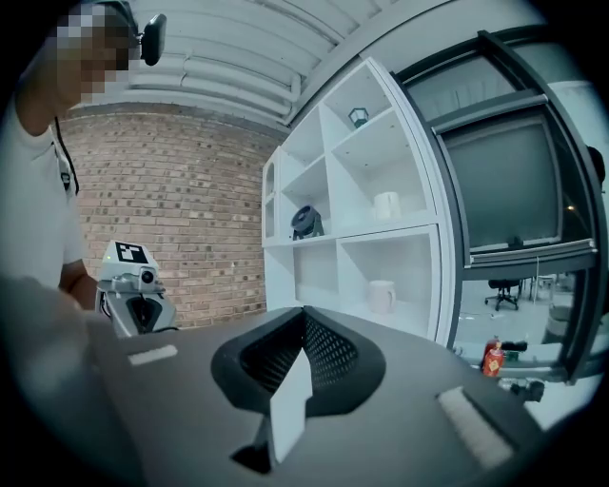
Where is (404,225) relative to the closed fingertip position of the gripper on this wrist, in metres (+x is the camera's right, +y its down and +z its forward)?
(0.233, -0.082, 0.179)

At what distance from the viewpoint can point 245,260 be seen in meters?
1.079

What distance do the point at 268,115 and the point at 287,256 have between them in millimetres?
1359

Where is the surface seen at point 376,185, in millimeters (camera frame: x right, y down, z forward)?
(320, -240, 581)

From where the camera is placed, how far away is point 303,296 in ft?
3.556

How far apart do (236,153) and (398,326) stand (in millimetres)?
1515

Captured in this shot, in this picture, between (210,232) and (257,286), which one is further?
(257,286)

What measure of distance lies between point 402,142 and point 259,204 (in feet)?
3.535

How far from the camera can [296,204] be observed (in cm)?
88.4

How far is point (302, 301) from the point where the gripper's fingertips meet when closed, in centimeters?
108.2

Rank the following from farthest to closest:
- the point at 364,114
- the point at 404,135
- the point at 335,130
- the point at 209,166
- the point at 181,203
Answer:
the point at 209,166 > the point at 181,203 > the point at 335,130 > the point at 364,114 > the point at 404,135

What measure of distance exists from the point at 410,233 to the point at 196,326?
1.308m

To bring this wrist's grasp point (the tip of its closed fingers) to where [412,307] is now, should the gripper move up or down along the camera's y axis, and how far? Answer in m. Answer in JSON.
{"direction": "down", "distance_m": 0.192}

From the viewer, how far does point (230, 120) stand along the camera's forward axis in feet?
3.482

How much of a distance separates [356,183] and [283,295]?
0.938 meters

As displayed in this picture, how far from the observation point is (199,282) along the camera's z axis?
2.828 ft

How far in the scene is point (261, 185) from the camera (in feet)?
3.961

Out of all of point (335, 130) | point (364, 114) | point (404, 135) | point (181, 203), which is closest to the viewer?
point (404, 135)

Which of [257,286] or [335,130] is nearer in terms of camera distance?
[335,130]

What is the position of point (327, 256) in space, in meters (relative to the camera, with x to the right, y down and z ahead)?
(0.147, 0.112, 0.901)

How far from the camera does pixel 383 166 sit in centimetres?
54.6

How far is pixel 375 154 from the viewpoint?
48.4 cm

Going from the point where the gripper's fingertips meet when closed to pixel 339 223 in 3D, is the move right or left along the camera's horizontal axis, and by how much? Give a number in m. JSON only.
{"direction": "right", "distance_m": 0.122}

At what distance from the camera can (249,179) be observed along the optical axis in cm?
115.2

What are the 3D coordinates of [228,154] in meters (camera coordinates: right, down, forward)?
(-0.652, -0.726, 1.052)

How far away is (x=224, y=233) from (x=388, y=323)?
110.9 cm

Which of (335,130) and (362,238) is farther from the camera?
(335,130)
